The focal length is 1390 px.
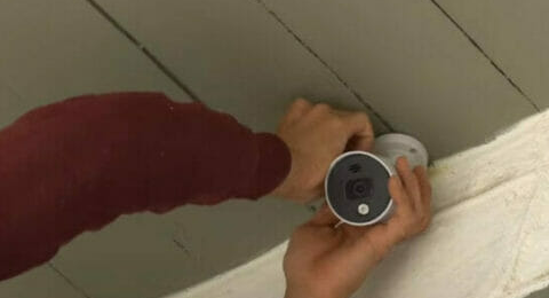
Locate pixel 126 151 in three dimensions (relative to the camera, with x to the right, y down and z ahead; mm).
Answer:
(-160, 3, 1502)

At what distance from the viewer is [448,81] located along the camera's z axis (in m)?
1.82

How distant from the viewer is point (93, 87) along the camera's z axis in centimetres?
188

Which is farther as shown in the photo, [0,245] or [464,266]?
[464,266]

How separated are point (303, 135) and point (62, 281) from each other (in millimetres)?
512

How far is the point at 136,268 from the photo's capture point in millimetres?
2091

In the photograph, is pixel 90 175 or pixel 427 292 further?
pixel 427 292

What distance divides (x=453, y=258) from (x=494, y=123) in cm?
19

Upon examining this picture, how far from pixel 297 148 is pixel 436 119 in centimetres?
20

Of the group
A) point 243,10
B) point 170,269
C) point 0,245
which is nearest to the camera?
point 0,245

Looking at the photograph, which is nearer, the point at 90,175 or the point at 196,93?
the point at 90,175

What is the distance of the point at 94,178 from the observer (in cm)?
147

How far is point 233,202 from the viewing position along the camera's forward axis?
6.46 feet

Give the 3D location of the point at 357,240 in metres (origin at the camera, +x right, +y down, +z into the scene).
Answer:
(0.11, 0.12, 1.86)

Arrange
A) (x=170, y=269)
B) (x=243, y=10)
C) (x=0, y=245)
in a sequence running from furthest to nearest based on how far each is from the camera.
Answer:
(x=170, y=269)
(x=243, y=10)
(x=0, y=245)

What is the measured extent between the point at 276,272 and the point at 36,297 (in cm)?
39

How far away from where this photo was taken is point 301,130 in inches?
71.9

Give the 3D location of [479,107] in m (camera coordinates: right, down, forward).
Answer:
(0.27, -0.06, 1.85)

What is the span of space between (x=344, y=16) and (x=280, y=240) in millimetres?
408

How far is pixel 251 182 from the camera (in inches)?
65.6

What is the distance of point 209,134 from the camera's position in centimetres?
159

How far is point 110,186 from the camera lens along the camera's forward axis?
4.88ft

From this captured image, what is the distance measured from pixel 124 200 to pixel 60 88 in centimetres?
42
